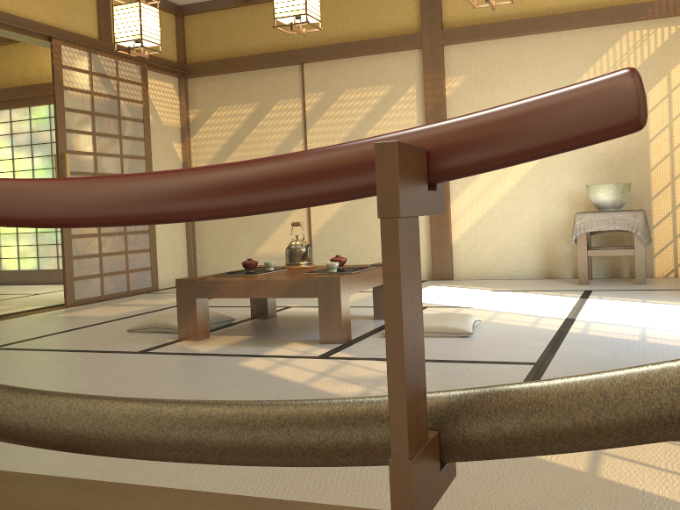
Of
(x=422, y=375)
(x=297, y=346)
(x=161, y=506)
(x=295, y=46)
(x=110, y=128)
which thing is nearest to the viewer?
(x=422, y=375)

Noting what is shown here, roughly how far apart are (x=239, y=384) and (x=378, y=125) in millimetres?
4850

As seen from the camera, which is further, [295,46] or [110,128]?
[295,46]

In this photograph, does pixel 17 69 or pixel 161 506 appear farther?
pixel 17 69

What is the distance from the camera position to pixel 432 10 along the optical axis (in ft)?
23.9

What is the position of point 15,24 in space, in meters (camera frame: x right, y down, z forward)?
(-2.56, -1.82, 6.08)

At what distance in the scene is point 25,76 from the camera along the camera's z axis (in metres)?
9.18

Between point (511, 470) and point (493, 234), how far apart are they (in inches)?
214

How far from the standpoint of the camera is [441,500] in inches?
71.8

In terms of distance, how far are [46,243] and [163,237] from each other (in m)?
2.07

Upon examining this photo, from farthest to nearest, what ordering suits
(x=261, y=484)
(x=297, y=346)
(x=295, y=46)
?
(x=295, y=46), (x=297, y=346), (x=261, y=484)

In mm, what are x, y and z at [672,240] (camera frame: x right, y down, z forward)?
(2867, -122, 6726)

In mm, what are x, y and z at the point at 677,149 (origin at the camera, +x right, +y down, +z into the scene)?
(2895, -903, 6662)

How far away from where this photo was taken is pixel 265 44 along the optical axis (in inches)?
316

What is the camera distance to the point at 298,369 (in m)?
3.44

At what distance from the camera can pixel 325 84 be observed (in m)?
7.80

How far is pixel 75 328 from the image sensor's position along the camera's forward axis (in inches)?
202

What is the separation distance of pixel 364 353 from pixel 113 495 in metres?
2.25

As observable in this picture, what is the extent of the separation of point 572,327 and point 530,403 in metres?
3.69

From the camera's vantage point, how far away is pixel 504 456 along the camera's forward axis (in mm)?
730

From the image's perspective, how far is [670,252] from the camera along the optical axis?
674cm

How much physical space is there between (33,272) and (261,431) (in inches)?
363

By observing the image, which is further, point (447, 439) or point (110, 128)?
point (110, 128)
